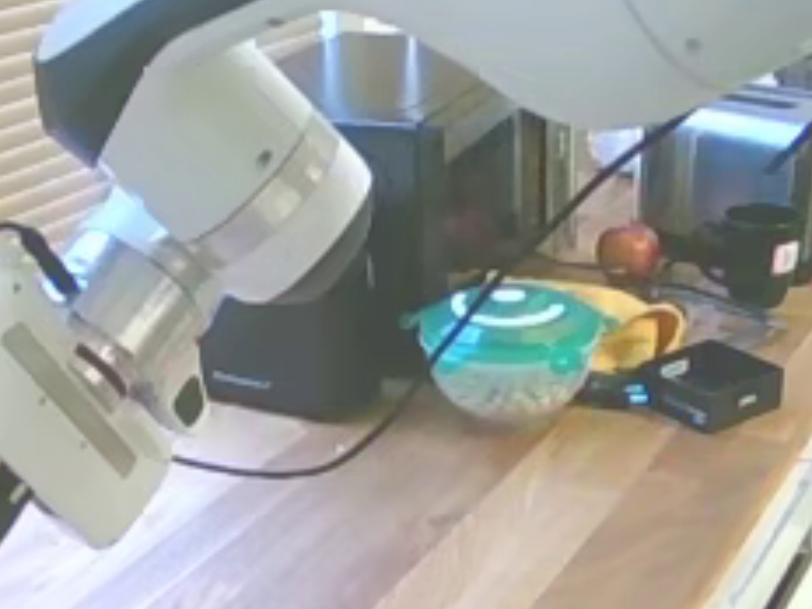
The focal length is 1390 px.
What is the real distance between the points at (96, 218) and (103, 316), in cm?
6.0
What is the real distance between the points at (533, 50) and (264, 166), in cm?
17.4
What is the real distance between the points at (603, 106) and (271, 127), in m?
0.185
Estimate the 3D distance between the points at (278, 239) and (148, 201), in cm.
6.4
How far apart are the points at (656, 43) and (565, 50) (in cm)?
3.5
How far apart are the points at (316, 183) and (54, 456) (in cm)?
20.4
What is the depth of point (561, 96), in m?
0.529
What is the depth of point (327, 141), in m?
0.675
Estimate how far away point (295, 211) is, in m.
0.662
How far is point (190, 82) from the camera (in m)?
0.623
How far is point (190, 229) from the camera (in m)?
0.666
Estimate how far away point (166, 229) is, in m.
0.676
